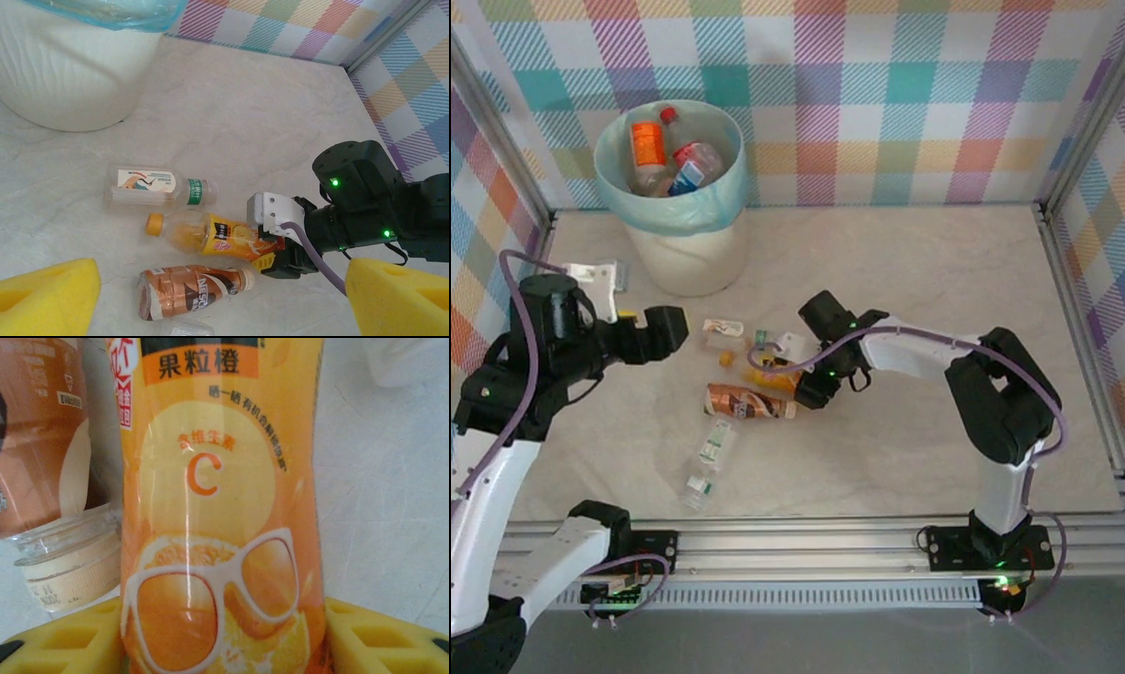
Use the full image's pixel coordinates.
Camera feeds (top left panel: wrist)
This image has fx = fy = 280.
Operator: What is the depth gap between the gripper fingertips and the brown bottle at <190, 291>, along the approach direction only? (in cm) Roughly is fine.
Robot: around 16 centimetres
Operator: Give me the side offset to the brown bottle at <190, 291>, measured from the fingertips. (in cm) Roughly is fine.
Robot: 4 centimetres left
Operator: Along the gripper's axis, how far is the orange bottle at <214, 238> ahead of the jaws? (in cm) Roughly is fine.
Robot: around 22 centimetres
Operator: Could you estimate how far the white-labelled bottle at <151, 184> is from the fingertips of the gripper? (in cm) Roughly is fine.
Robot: around 29 centimetres
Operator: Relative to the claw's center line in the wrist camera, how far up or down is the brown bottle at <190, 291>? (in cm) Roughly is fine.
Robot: 20 centimetres down
